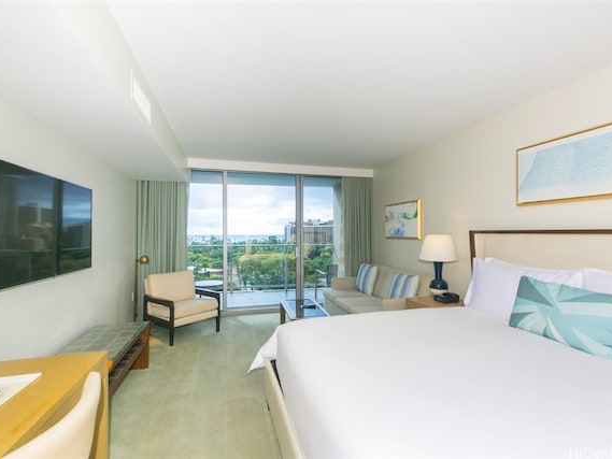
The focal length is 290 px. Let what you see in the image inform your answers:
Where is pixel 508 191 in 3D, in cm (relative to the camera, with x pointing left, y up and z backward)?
(-195, 36, -277)

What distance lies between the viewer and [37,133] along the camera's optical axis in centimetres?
212

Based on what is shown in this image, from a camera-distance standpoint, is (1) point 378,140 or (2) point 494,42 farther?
(1) point 378,140

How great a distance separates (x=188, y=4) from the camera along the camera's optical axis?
5.01 feet

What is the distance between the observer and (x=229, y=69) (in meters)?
2.14

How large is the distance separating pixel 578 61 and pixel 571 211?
1.07 metres

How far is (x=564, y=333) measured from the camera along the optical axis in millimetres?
1696

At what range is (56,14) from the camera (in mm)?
1098

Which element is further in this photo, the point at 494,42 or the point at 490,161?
the point at 490,161

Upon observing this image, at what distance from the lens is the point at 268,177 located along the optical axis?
513cm

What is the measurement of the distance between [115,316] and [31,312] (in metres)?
1.82

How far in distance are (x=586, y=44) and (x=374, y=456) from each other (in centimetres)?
258

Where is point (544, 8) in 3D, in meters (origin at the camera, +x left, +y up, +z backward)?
(-1.26, 1.17, -1.51)

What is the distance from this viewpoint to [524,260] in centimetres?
254

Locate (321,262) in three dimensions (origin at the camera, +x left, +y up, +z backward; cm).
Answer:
(-29, -61, -537)

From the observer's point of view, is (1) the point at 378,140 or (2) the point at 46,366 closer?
(2) the point at 46,366

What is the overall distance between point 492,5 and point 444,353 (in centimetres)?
186

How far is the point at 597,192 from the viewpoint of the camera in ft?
6.78

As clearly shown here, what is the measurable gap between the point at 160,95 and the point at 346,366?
2543 mm

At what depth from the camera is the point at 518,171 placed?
2629 millimetres

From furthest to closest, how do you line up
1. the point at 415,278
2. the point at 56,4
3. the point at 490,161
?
the point at 415,278, the point at 490,161, the point at 56,4

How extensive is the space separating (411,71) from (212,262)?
4029 mm

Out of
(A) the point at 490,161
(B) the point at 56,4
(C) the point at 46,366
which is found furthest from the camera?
(A) the point at 490,161
